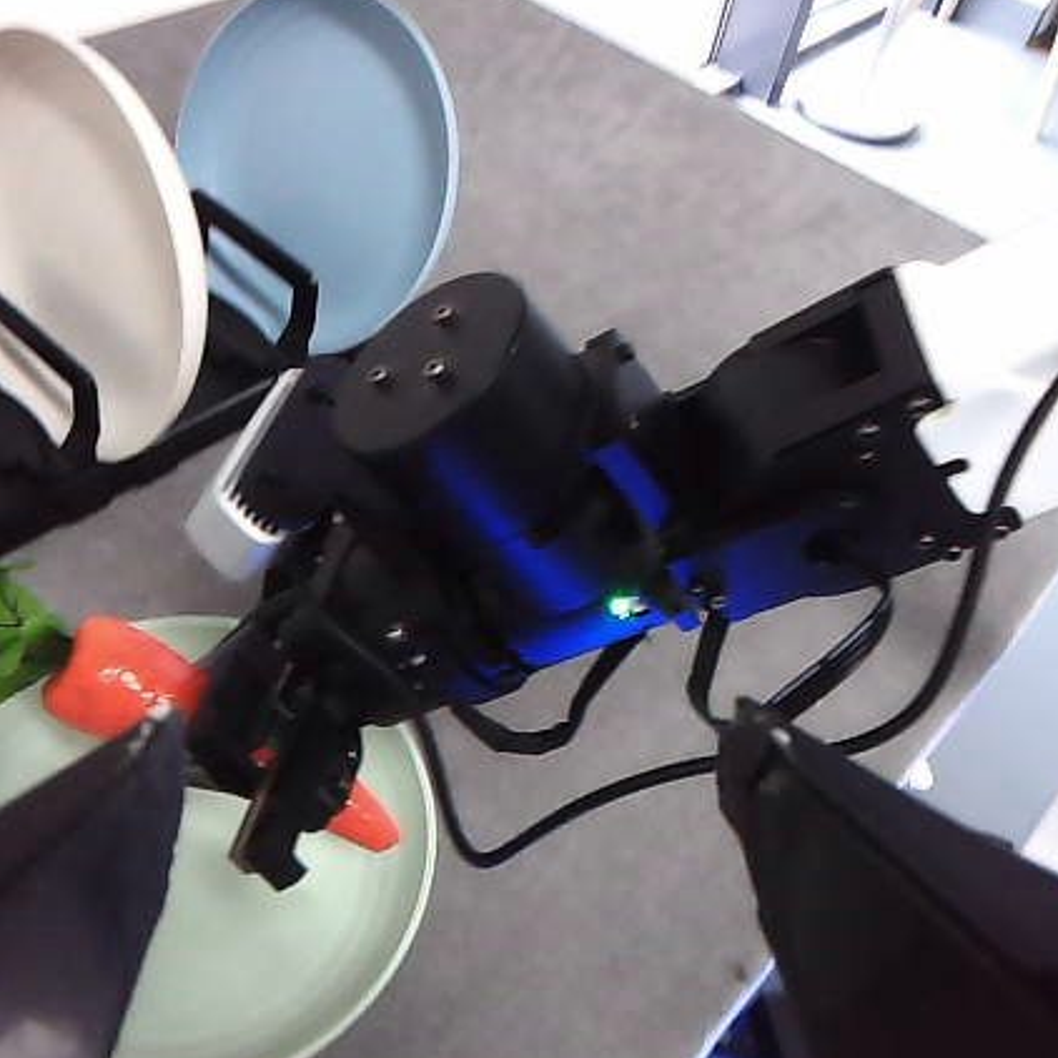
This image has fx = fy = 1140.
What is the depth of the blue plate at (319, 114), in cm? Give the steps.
Physical size ≈ 18.4 cm
Opposite edges: (237, 14), (425, 274)
Apparent size = √((425 - 237)² + (274 - 14)²) = 321 px
Depth = focal length · physical size / apparent size = 1140 · 18.4 / 321 = 65.3 cm
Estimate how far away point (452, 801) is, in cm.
49.9
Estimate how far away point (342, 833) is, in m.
0.460
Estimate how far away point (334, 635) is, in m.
0.325
